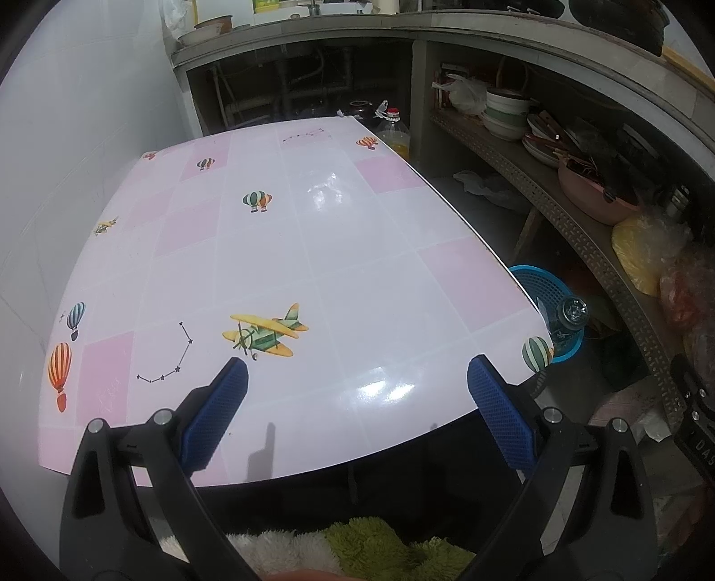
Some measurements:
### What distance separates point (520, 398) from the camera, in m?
Somewhere near 0.075 m.

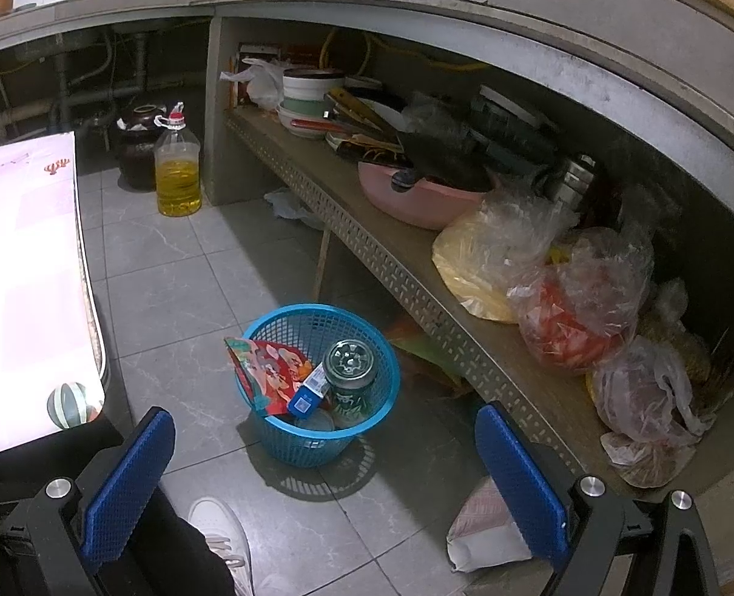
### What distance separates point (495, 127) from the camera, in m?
Somewhere near 0.667 m.

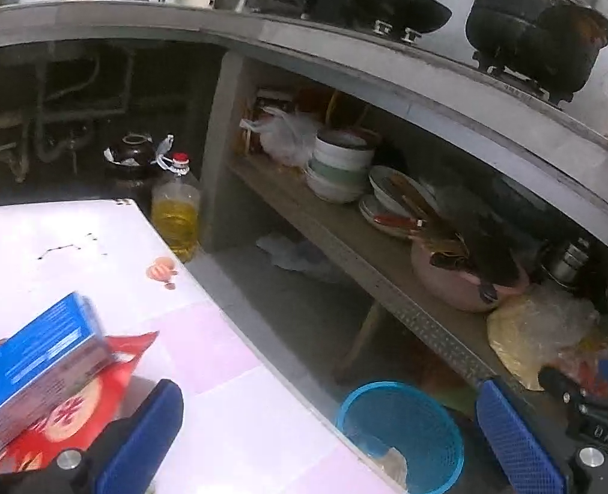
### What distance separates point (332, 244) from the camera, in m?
Somewhere near 0.811 m.

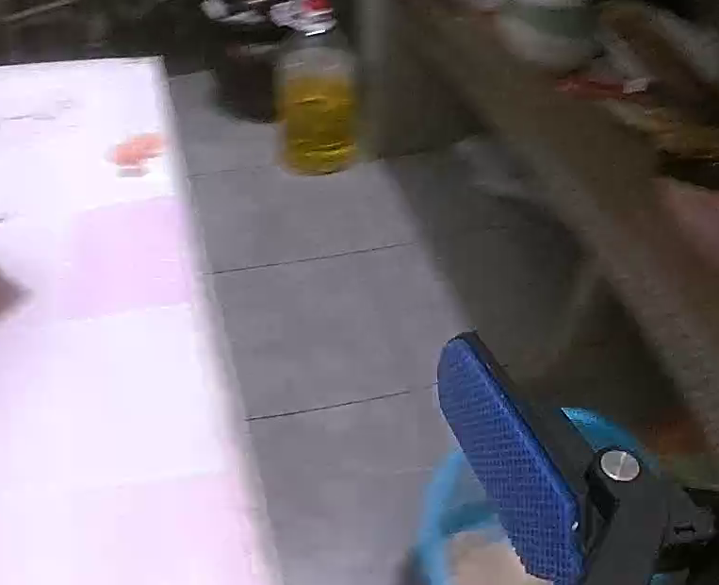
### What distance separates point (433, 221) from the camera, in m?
Somewhere near 1.097 m.

